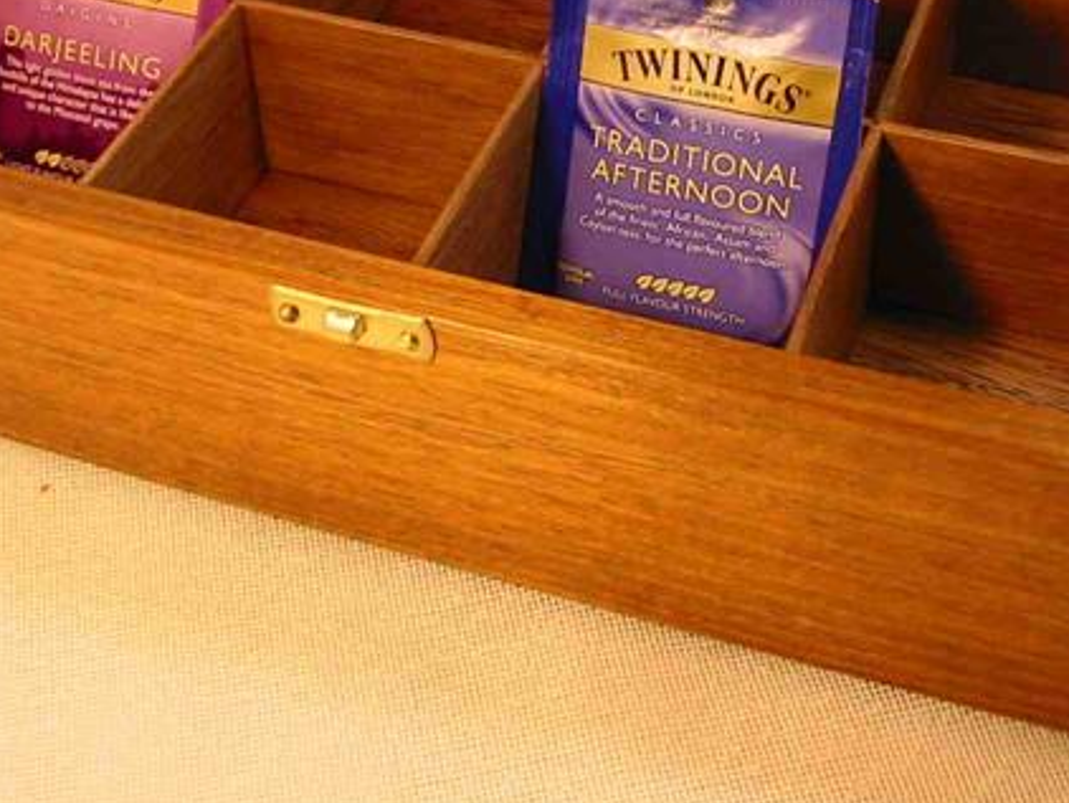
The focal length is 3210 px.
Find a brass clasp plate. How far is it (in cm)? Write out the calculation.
Position in the image: (353, 322)
Edge pixels: (269, 302), (434, 345)
Size in the image = √((434 - 269)² + (345 - 302)²) = 171 px
Real size ≈ 3.1 cm
Depth = focal length × real size / size in the image = 3210 × 3.1 / 171 = 58.2 cm
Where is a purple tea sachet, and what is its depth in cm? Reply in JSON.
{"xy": [692, 138], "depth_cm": 65.2}
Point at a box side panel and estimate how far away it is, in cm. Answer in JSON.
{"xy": [487, 439], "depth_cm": 60.1}
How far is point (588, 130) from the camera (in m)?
0.658
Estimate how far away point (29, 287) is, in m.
0.618
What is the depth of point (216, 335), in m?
0.608
